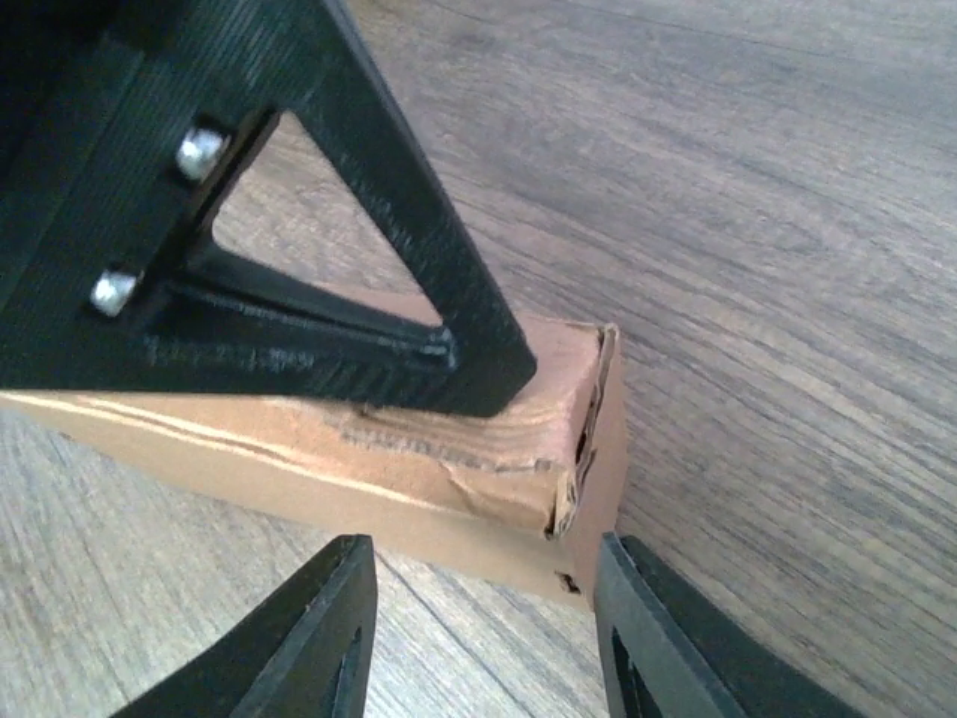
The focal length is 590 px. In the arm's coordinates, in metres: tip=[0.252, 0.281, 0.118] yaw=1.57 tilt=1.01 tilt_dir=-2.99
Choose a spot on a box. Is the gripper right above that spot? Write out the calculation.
Box: pixel (506, 500)
Spot straight below the gripper: (563, 640)
Offset right in the picture ≈ 0.003 m
Offset up in the picture ≈ 0.013 m
Picture right, in the arm's axes = (cos(yaw), sin(yaw)) = (cos(1.57), sin(1.57)) = (0.001, 1.000)
Picture up, in the arm's axes = (-sin(yaw), cos(yaw)) = (-1.000, 0.001)
Move = offset right × picture right + offset up × picture up = 0.003 × (0.001, 1.000) + 0.013 × (-1.000, 0.001) = (-0.013, 0.003) m
Goal = tip + move = (0.252, 0.281) + (-0.013, 0.003) = (0.239, 0.284) m
Length of the move = √((-0.013)² + 0.003²) = 0.013 m
Lined up (within 0.02 m)? 0.013 < 0.02, so yes
